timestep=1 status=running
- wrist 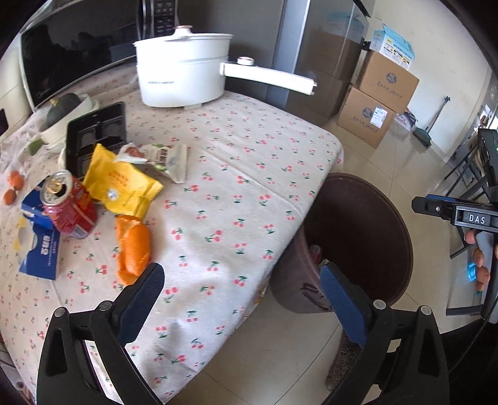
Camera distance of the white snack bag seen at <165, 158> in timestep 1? 24.5 cm or so.
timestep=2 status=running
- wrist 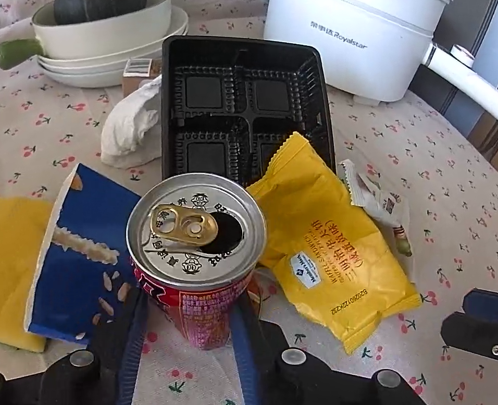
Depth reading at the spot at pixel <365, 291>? Approximately 17.4 cm.
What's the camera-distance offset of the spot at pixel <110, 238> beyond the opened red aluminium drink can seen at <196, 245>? About 4.5 cm.
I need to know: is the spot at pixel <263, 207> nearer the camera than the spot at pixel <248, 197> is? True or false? false
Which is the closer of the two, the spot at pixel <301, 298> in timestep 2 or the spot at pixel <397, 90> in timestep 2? Going with the spot at pixel <301, 298> in timestep 2.
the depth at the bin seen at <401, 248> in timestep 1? 27.9 cm from the camera.
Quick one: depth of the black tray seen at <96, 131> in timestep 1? 22.4 cm.
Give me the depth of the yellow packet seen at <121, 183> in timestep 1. I'd say 20.8 cm.
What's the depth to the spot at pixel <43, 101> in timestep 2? 25.4 cm.
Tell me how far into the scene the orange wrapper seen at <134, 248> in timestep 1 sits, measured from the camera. Looks like 16.9 cm.
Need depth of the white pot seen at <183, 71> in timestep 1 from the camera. Estimated at 29.6 cm.
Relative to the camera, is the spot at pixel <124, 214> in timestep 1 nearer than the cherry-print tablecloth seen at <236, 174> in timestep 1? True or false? true
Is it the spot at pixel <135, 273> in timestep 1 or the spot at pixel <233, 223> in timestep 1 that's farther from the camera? Probably the spot at pixel <233, 223> in timestep 1.
